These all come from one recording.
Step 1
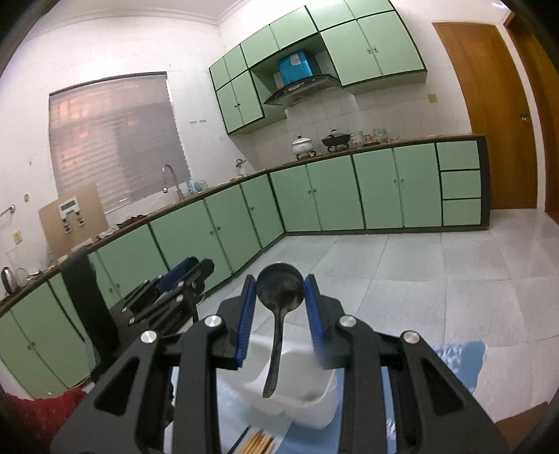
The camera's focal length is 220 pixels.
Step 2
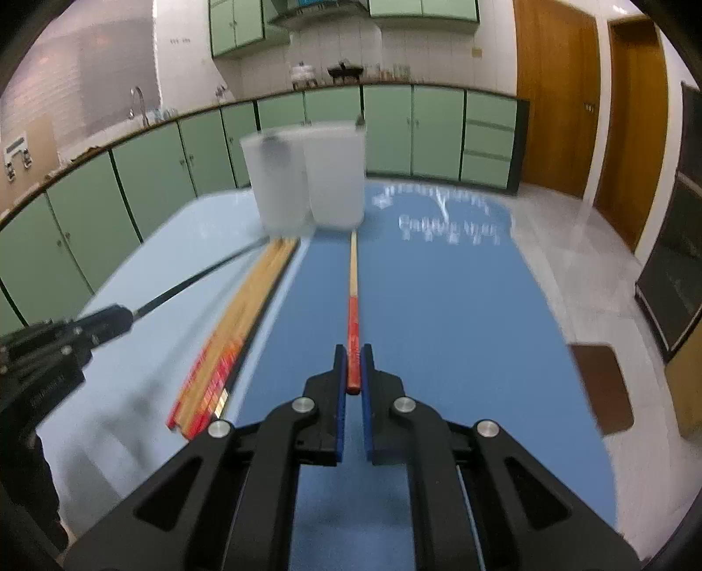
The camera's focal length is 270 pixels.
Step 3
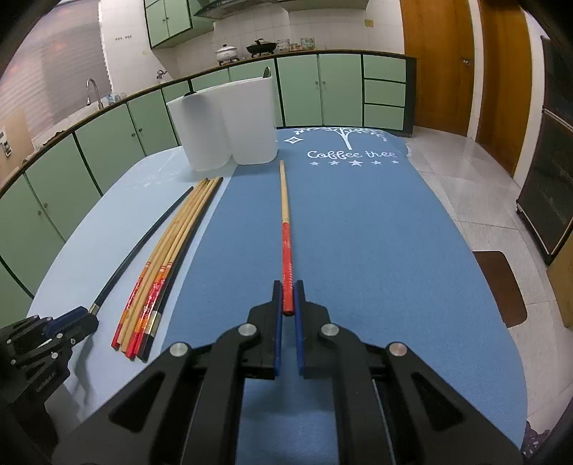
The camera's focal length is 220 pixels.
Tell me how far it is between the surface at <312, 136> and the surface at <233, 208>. roughly 0.22 m
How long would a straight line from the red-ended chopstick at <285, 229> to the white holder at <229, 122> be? roughly 0.18 m
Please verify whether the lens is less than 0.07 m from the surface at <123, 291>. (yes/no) no
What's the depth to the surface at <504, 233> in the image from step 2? roughly 0.31 m
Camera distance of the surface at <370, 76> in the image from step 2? roughly 1.57 m
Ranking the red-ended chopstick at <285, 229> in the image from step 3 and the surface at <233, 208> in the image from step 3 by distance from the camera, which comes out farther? the surface at <233, 208> in the image from step 3
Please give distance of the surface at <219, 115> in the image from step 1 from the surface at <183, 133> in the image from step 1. roughly 0.63 m
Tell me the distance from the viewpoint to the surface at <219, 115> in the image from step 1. roughly 2.40 m
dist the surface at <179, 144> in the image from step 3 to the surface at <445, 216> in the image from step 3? roughly 2.19 m
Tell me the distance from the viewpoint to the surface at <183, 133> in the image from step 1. roughly 2.03 m
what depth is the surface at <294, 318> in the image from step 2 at roughly 0.22 m
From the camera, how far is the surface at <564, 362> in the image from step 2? roughly 0.16 m
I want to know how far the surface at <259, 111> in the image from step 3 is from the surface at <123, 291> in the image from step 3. roughly 0.26 m
